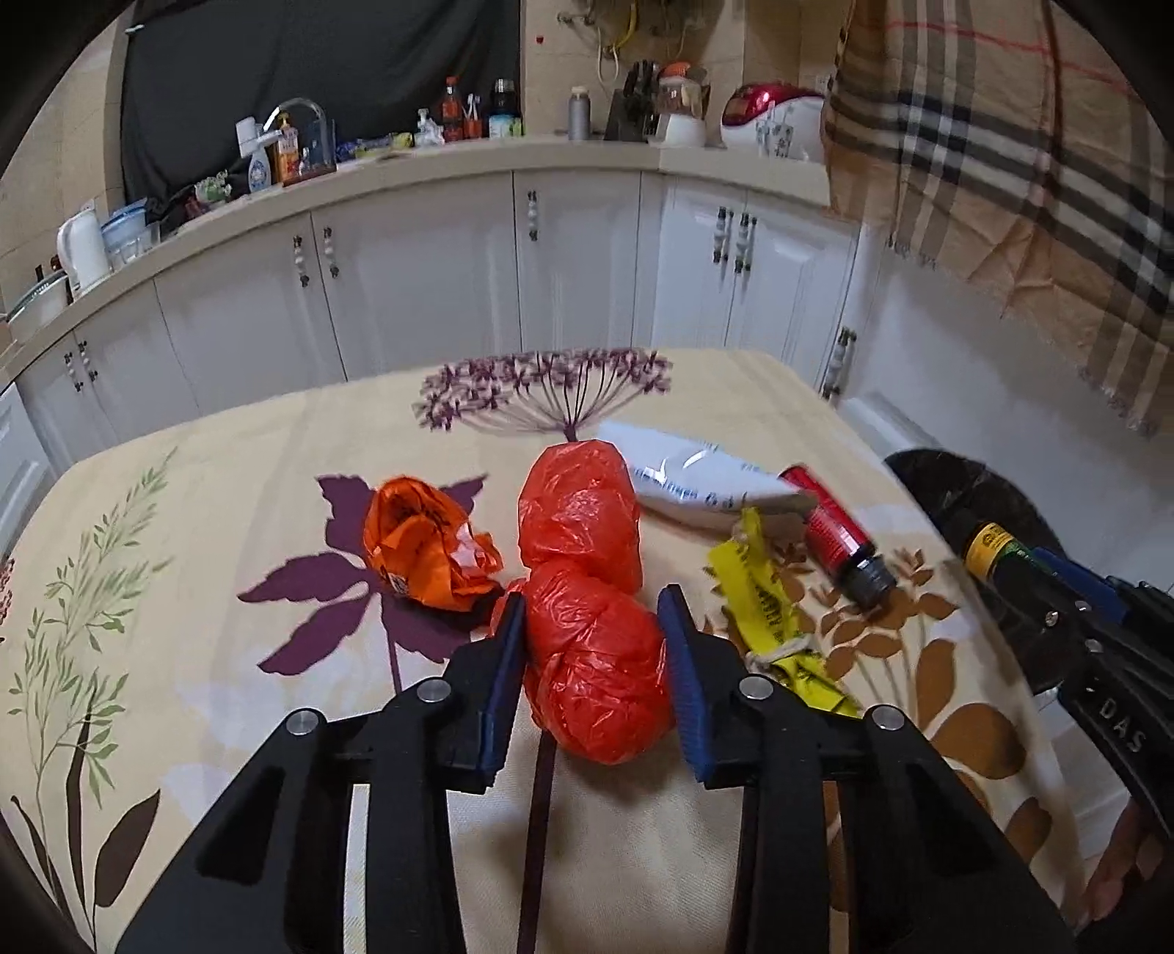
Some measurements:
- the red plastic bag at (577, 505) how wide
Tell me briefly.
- Looks like 3.4 centimetres.
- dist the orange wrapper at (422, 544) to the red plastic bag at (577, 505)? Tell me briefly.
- Approximately 6.3 centimetres.
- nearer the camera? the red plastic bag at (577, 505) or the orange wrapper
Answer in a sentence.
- It's the red plastic bag.
